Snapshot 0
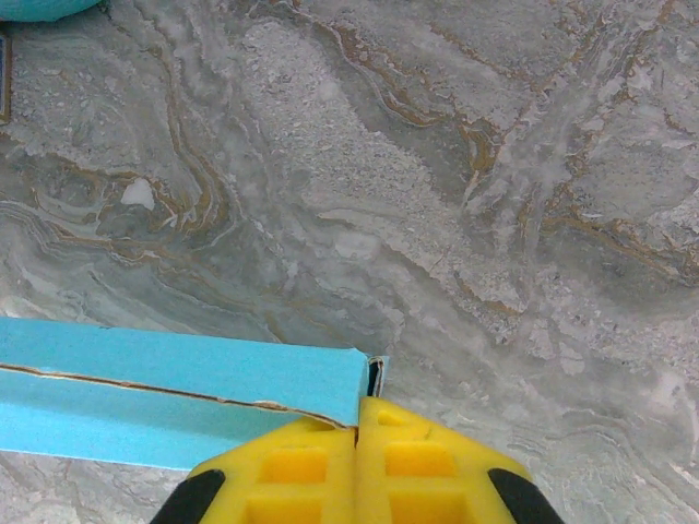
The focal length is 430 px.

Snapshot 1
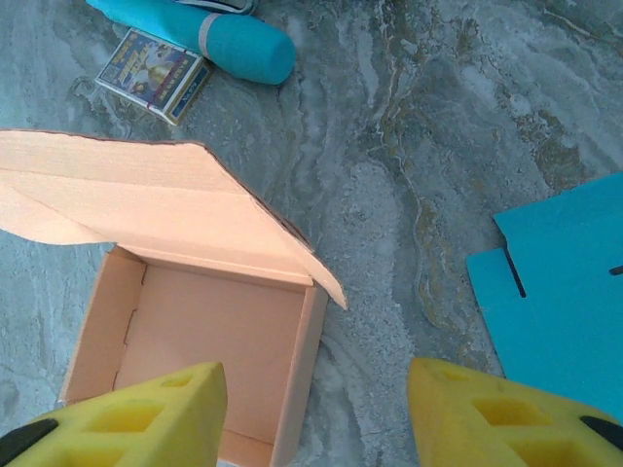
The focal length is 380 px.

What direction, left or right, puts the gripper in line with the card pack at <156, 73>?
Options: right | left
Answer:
left
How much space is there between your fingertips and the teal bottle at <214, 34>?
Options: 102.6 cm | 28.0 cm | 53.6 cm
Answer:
28.0 cm
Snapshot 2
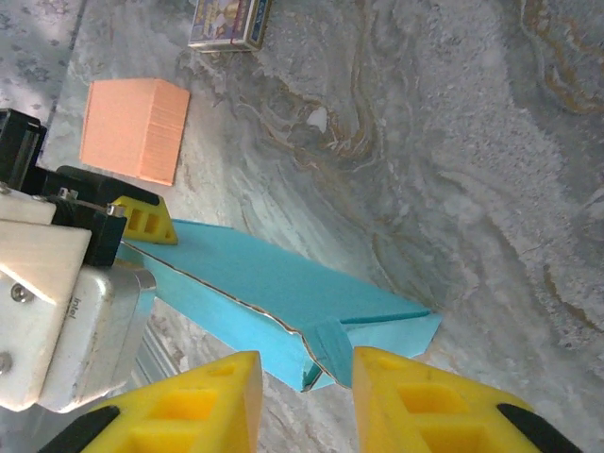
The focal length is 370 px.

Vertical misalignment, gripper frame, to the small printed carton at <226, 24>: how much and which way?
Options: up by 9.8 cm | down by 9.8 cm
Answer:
up by 9.8 cm
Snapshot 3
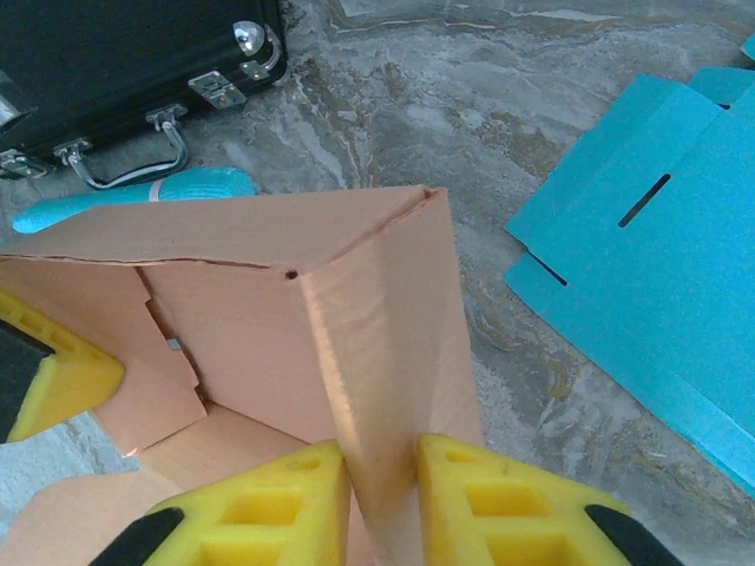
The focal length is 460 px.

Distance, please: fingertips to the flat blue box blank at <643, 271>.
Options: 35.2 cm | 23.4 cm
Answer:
23.4 cm
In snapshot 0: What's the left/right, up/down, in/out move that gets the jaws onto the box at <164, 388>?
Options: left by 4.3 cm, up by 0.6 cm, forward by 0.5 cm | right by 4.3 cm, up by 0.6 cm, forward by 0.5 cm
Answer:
left by 4.3 cm, up by 0.6 cm, forward by 0.5 cm
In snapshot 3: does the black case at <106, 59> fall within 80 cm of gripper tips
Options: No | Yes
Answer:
Yes
